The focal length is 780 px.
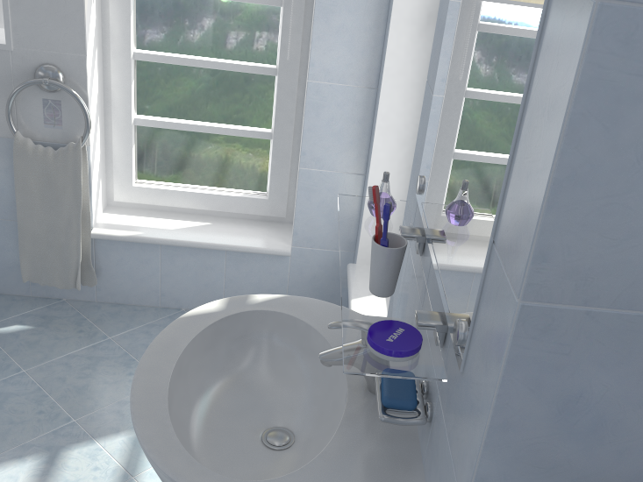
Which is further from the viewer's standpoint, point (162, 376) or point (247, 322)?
point (247, 322)

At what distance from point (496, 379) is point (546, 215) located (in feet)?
0.74

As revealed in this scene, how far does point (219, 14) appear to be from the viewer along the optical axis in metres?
2.87

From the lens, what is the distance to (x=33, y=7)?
8.74 feet

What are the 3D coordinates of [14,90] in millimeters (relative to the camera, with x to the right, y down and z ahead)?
(-1051, -516, 2745)

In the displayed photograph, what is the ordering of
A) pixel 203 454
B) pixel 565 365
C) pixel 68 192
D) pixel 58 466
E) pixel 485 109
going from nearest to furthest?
1. pixel 565 365
2. pixel 485 109
3. pixel 203 454
4. pixel 58 466
5. pixel 68 192

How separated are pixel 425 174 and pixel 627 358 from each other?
0.72m

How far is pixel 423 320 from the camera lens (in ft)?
4.02

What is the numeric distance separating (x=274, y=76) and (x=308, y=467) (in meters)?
1.95

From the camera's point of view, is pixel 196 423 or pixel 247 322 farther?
pixel 247 322

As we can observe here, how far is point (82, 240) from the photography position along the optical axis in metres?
3.03

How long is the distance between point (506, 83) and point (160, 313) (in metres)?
2.40

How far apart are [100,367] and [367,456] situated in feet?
5.67

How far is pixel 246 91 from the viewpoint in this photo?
299 centimetres

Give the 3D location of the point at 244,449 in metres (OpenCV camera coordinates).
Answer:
(-0.15, 0.40, 1.51)

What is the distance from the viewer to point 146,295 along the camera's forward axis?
3.18 m

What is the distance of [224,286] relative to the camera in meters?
3.15

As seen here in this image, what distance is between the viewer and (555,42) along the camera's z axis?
822mm

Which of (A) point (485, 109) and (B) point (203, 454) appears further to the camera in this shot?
(B) point (203, 454)

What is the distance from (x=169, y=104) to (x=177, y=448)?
1.95 meters

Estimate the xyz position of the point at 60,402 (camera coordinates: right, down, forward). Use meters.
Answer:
(-0.86, 0.54, 2.63)

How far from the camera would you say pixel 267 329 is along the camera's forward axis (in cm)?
173

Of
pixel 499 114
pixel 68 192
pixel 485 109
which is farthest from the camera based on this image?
pixel 68 192
